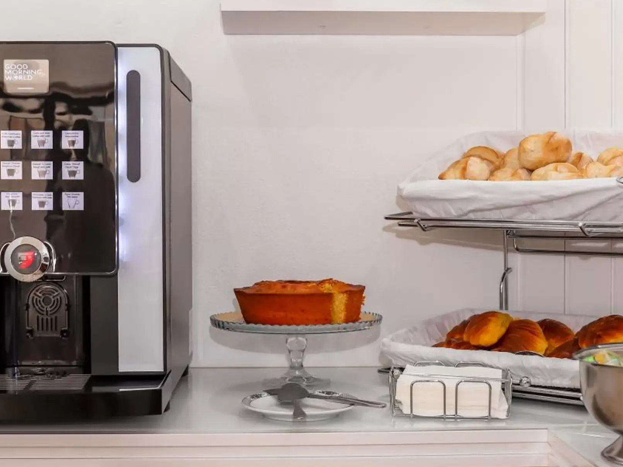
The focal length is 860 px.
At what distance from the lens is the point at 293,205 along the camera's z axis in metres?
1.64

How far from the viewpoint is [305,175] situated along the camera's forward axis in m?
1.63

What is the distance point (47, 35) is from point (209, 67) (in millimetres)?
309

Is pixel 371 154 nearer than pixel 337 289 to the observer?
No

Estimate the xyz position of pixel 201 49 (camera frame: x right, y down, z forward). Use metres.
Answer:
(-0.21, -0.35, 1.61)

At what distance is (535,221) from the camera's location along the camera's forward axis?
4.32 feet

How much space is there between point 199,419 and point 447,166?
2.16ft

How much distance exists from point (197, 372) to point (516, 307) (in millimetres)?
618

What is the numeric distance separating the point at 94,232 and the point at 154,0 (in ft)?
2.08

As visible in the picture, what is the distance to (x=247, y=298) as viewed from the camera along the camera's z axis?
1.34 metres

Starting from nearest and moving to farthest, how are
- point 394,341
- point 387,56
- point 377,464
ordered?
point 377,464, point 394,341, point 387,56

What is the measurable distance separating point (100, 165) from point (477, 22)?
0.77 meters

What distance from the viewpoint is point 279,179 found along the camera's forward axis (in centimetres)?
163

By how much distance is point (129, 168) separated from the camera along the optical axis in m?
1.17

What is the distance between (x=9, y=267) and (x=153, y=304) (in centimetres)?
20

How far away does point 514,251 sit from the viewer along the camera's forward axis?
1646 millimetres

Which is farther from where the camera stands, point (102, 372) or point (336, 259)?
point (336, 259)

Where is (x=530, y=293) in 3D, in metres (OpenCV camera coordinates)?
(0.42, 0.12, 1.64)

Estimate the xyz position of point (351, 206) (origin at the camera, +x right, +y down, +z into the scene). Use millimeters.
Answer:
(76, -52, 1639)

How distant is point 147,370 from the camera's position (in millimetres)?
1186

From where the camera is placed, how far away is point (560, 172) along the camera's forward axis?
1.34m

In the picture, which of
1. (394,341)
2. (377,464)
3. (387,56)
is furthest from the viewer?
(387,56)

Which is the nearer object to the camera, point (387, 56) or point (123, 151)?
point (123, 151)
